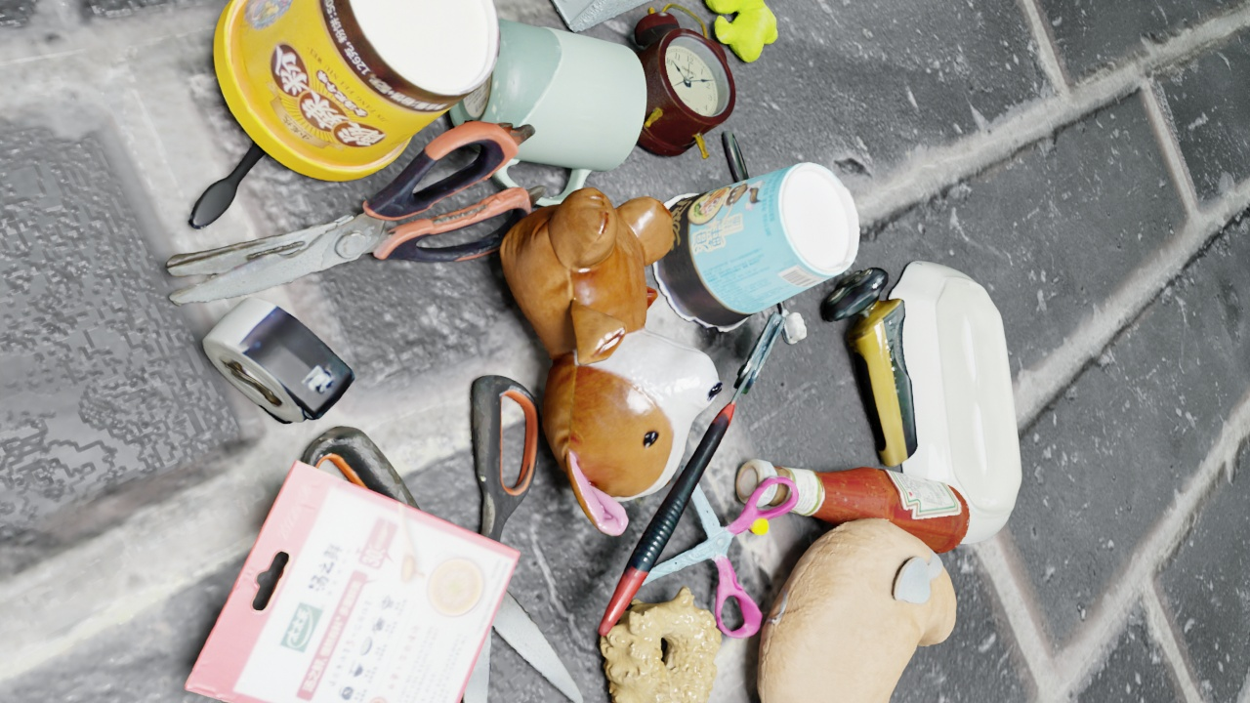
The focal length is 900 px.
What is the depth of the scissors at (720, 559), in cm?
61.8
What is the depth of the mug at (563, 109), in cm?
57.9
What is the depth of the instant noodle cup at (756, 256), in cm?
64.1
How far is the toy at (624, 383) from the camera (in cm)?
55.1
